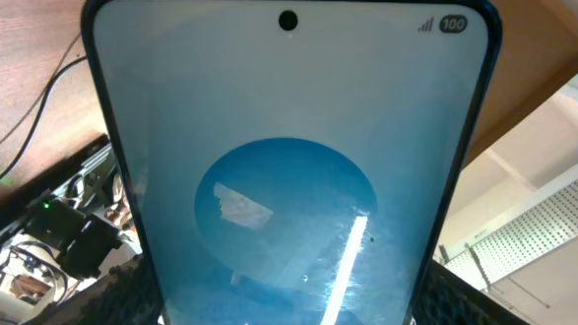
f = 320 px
How far off is the phone at (288, 180) from the spot at pixel (360, 71)?
Answer: Approx. 3.0 centimetres.
Under 300 centimetres from the camera, the spot at pixel (540, 142)? Yes or no?
Answer: Yes.
How far is the phone at (288, 180) from where the picture was taken?
Answer: Approx. 7.8 centimetres.
